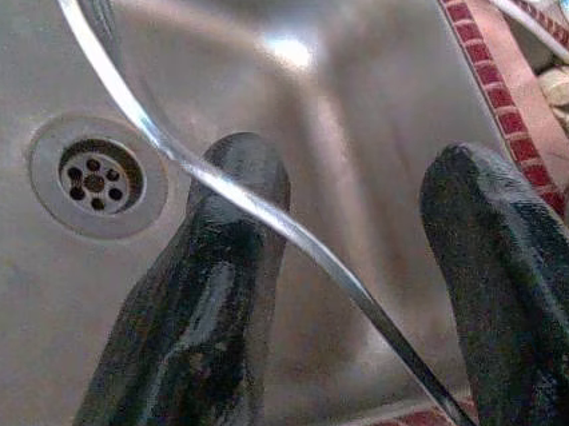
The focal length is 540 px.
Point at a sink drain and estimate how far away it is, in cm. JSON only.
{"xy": [96, 175], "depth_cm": 31.0}
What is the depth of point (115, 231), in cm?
29.9
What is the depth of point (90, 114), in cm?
32.2
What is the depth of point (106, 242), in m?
0.292
